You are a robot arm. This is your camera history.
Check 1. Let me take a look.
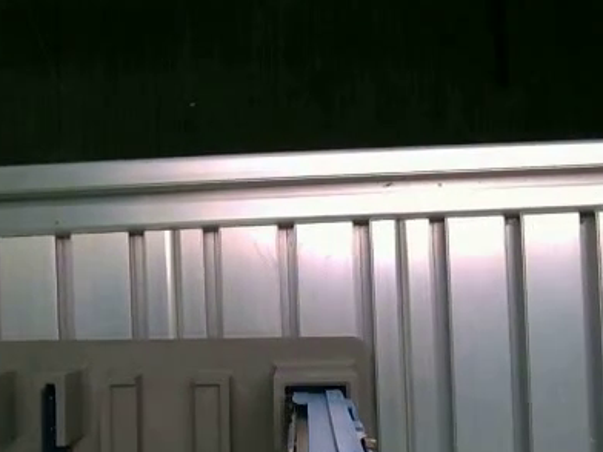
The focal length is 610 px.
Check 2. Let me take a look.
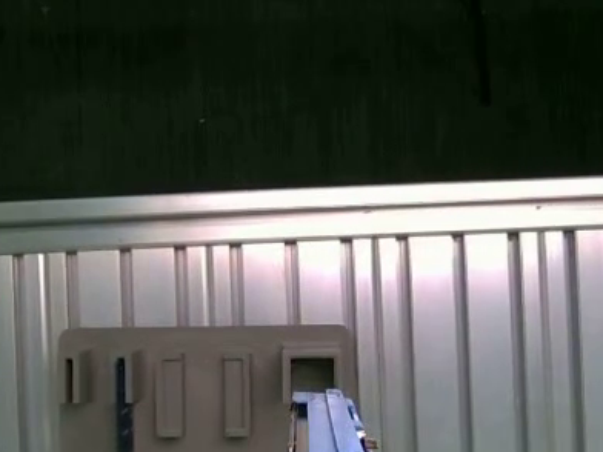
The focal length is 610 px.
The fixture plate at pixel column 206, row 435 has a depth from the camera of 41 centimeters.
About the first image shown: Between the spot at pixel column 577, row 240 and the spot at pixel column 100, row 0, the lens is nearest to the spot at pixel column 577, row 240.
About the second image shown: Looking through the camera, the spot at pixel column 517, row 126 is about 126 centimeters away.
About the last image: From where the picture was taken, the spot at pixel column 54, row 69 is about 130 centimeters away.
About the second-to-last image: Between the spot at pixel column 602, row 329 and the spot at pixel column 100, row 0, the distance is 113 centimeters.
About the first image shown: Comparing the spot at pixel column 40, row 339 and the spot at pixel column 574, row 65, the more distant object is the spot at pixel column 574, row 65.
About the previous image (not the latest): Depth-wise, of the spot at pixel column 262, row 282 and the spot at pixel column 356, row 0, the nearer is the spot at pixel column 262, row 282.
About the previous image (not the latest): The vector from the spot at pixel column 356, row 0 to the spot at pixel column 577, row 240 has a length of 96 centimeters.
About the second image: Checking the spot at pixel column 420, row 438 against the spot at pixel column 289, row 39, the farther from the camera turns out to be the spot at pixel column 289, row 39.
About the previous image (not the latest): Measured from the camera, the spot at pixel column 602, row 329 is 31 centimeters away.
